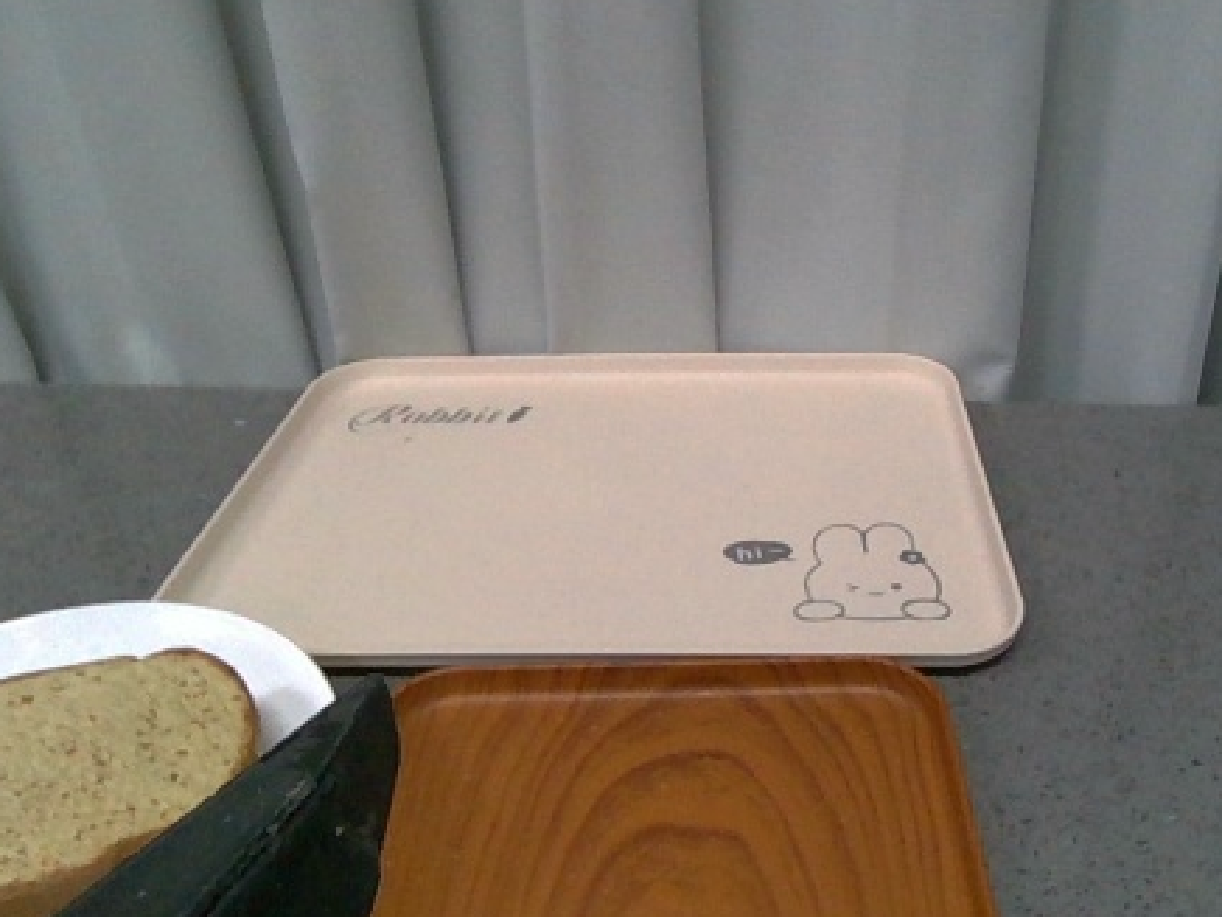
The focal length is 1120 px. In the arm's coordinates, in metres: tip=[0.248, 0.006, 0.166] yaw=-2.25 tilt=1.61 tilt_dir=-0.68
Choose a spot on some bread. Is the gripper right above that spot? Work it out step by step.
Bread: pixel (4, 792)
Going straight down, the gripper lands: below the image
Offset right in the image ≈ -0.228 m
Offset up in the image ≈ 0.160 m
Image right, in the arm's axes = (cos(yaw), sin(yaw)) = (cos(-2.25), sin(-2.25)) = (-0.628, -0.778)
Image up, in the arm's axes = (-sin(yaw), cos(yaw)) = (0.778, -0.628)
Move = offset right × image right + offset up × image up = -0.228 × (-0.628, -0.778) + 0.160 × (0.778, -0.628) = (0.268, 0.077) m
Target = tip + move = (0.248, 0.006) + (0.268, 0.077) = (0.516, 0.083) m
Length of the move = √(0.268² + 0.077²) = 0.279 m
Lined up (within 0.02 m)? 0.279 ≥ 0.02, so no
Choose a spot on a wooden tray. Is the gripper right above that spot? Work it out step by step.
Wooden tray: pixel (682, 887)
Going straight down, the gripper lands: below the image
Offset right in the image ≈ -0.036 m
Offset up in the image ≈ 0.179 m
Image right, in the arm's axes = (cos(yaw), sin(yaw)) = (cos(-2.25), sin(-2.25)) = (-0.628, -0.778)
Image up, in the arm's axes = (-sin(yaw), cos(yaw)) = (0.778, -0.628)
Move = offset right × image right + offset up × image up = -0.036 × (-0.628, -0.778) + 0.179 × (0.778, -0.628) = (0.162, -0.084) m
Target = tip + move = (0.248, 0.006) + (0.162, -0.084) = (0.410, -0.078) m
Length of the move = √(0.162² + (-0.084)²) = 0.182 m
Lined up (within 0.02 m)? 0.182 ≥ 0.02, so no
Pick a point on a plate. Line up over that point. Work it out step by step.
Plate: pixel (284, 680)
Going straight down, the gripper lands: below the image
Offset right in the image ≈ -0.185 m
Offset up in the image ≈ 0.249 m
Image right, in the arm's axes = (cos(yaw), sin(yaw)) = (cos(-2.25), sin(-2.25)) = (-0.628, -0.778)
Image up, in the arm's axes = (-sin(yaw), cos(yaw)) = (0.778, -0.628)
Move = offset right × image right + offset up × image up = -0.185 × (-0.628, -0.778) + 0.249 × (0.778, -0.628) = (0.310, -0.012) m
Target = tip + move = (0.248, 0.006) + (0.310, -0.012) = (0.558, -0.006) m
Length of the move = √(0.310² + (-0.012)²) = 0.310 m
Lined up before moving (within 0.02 m)? 0.310 ≥ 0.02, so no
